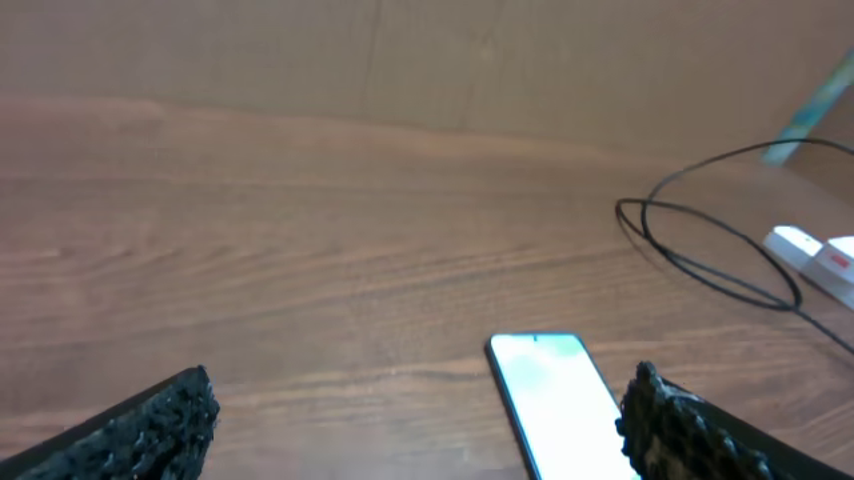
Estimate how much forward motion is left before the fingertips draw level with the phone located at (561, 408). 124 mm.
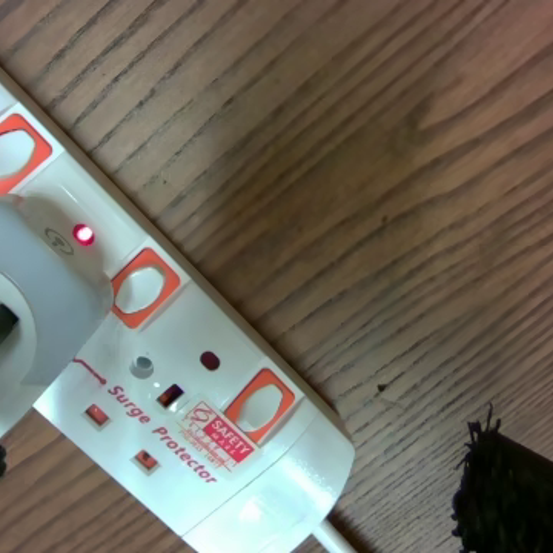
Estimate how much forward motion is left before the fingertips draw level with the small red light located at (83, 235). 67 mm.
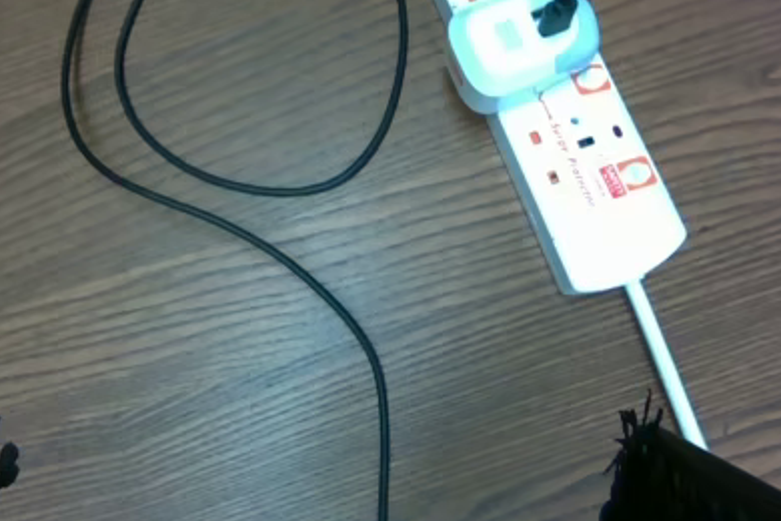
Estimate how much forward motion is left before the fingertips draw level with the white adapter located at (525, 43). 242 mm.
